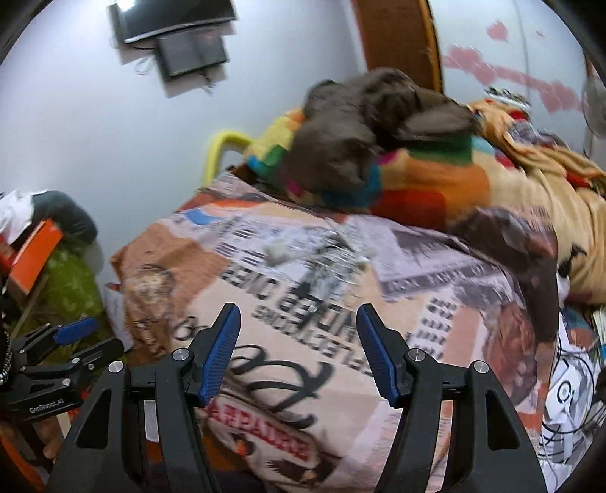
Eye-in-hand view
What's the camera's distance to the spot at pixel [171, 101], in cm?
=> about 94 cm
How do the spot at pixel [111, 317] and the spot at pixel [175, 113] compare, which is closer to the camera?
=> the spot at pixel [111, 317]
Can you see whether the spot at pixel [117, 198] or the spot at pixel [276, 231] is farther from the camera?
=> the spot at pixel [117, 198]
Is the spot at pixel [212, 316] or the spot at pixel [267, 191] the nearer one?
=> the spot at pixel [212, 316]
Tell me the distance between the spot at pixel [111, 317] and the spot at pixel [212, 316]. (in cm)
=> about 91 cm
